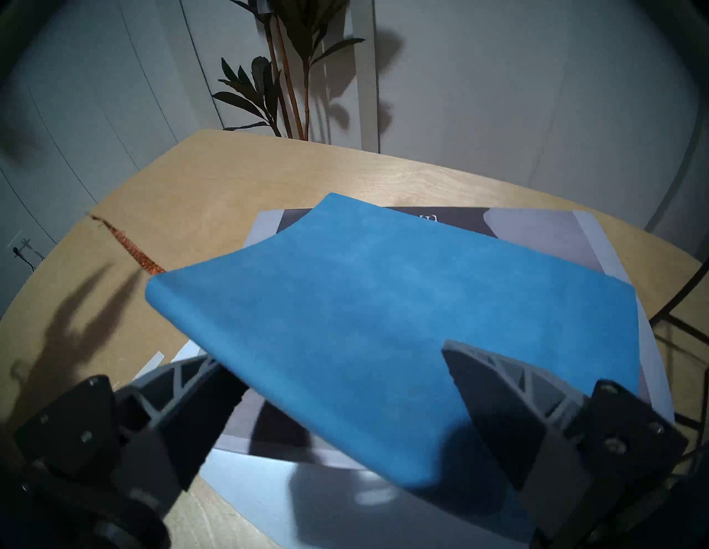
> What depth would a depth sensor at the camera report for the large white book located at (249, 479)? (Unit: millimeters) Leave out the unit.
136
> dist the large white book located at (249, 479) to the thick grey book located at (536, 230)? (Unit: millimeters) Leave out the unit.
265
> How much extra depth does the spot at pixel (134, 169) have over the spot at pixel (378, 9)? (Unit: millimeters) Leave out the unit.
888
